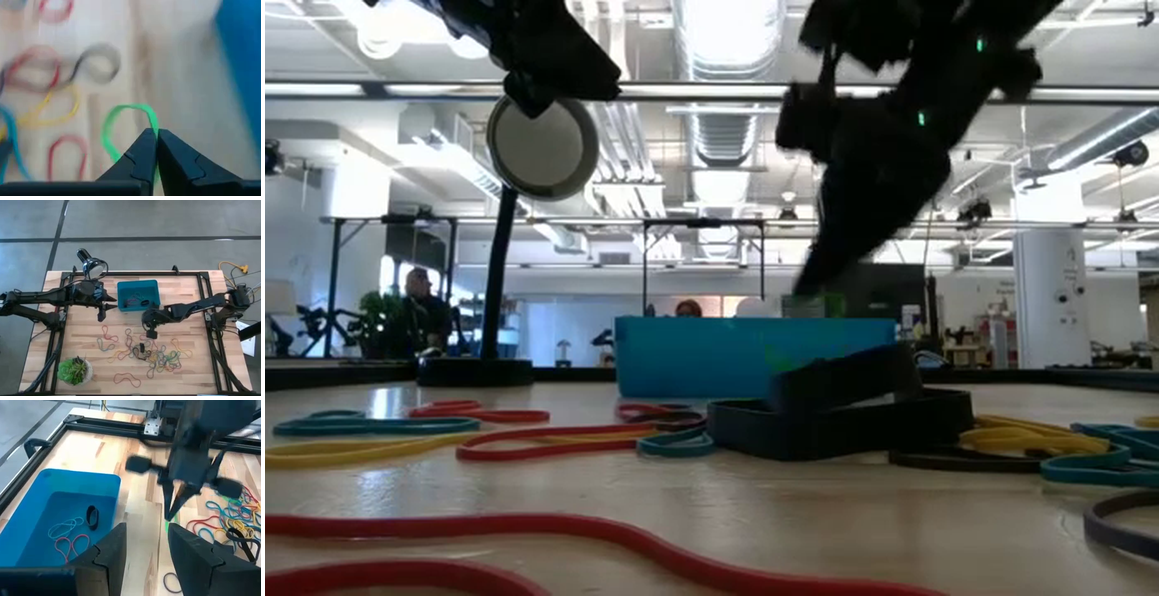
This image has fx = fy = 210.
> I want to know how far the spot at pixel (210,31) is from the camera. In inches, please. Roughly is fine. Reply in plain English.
9 inches, roughly.
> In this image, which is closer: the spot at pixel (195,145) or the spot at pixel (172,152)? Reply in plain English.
The nearer one is the spot at pixel (172,152).
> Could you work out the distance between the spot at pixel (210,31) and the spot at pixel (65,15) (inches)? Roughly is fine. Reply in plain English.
I get 6 inches.
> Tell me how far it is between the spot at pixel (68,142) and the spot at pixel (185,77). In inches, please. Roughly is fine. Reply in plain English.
Close to 5 inches.
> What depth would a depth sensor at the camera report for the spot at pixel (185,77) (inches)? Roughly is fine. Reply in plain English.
Around 8 inches.
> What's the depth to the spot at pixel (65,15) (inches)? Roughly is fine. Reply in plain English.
Looks like 9 inches.
